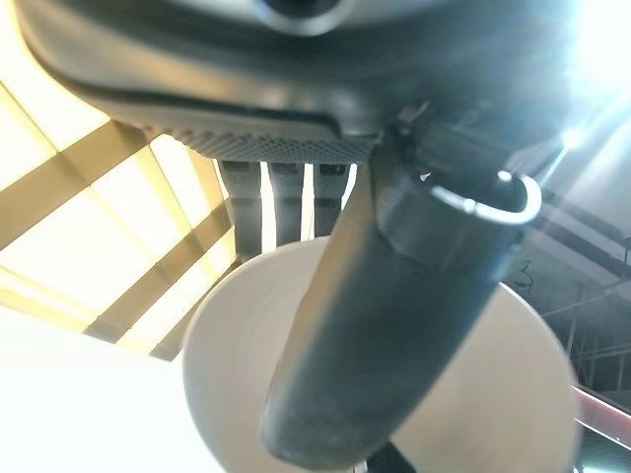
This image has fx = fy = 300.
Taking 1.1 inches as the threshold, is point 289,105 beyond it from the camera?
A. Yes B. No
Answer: A
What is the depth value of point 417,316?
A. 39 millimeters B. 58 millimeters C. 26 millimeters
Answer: B
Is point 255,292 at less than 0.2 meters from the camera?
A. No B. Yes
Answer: B
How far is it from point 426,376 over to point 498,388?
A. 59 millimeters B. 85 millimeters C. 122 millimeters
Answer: B
